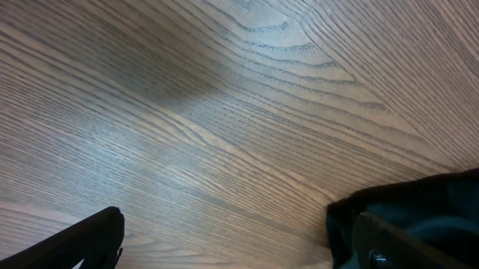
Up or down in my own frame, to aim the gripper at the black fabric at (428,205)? down
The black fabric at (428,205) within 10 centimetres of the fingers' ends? no
